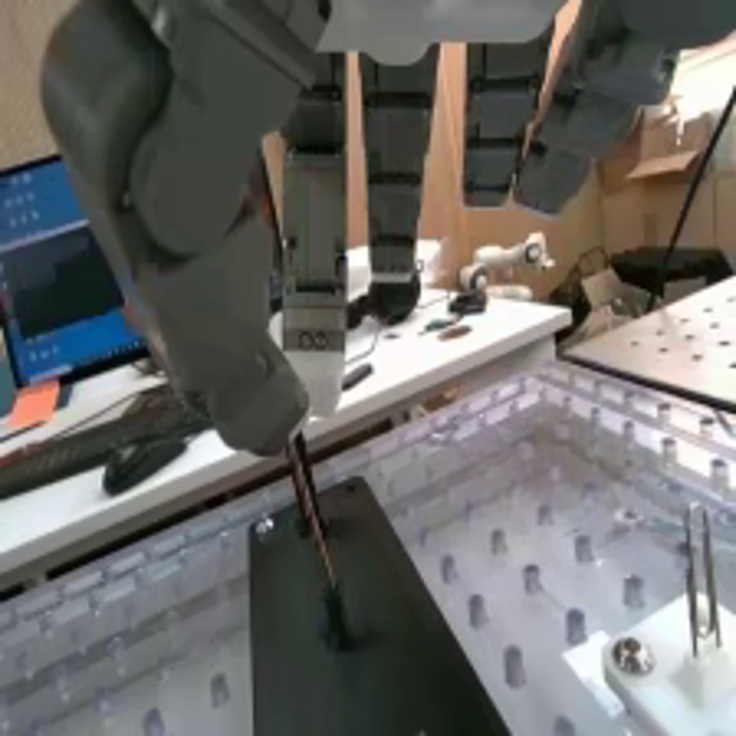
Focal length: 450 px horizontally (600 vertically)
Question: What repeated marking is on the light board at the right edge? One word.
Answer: Holes

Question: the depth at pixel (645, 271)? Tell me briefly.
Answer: The camera's distance to pixel (645, 271) comes out to 2.135 meters.

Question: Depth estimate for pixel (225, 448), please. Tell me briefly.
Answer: The camera's distance to pixel (225, 448) comes out to 0.600 meters.

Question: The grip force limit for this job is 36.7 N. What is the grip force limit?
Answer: The grip force limit is 36.7 N.

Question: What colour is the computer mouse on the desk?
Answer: Black

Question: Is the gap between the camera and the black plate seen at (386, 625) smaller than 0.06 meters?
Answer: nope

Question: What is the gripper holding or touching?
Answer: It is holding a thin, dark rod-like tool with a coppery shine.

